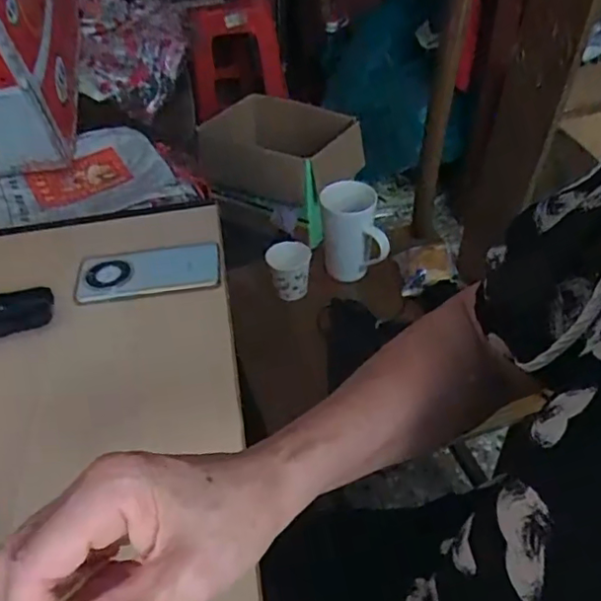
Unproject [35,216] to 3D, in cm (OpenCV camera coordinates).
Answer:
(-49.4, -15.4, 110.6)

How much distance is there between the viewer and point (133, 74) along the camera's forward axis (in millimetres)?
1393

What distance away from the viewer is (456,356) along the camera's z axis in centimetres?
37.7

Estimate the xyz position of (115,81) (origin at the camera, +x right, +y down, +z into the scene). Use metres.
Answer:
(-0.423, -0.500, 1.375)

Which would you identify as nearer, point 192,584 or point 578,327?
point 192,584

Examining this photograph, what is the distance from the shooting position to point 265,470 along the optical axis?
27.2 centimetres

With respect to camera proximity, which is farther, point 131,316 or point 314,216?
point 314,216

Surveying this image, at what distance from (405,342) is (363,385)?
0.06m

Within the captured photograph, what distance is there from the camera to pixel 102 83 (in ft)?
4.45

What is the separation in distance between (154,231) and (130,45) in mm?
827

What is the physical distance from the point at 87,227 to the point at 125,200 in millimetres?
372

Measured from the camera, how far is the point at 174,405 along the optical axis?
626 millimetres

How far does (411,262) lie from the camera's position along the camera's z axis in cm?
99.0

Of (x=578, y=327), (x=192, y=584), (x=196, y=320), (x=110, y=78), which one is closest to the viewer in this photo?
(x=192, y=584)

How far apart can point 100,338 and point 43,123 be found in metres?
0.61

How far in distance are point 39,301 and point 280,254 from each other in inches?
15.17

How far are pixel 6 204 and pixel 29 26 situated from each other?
32.0 centimetres

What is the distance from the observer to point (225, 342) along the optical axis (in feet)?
2.12

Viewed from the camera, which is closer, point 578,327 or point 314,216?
point 578,327

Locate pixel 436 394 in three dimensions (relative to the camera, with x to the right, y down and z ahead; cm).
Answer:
(8.7, 6.0, 36.9)

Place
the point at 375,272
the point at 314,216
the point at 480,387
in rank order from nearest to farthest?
the point at 480,387 → the point at 375,272 → the point at 314,216

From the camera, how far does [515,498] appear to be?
25.5 cm

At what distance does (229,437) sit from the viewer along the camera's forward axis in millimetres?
618
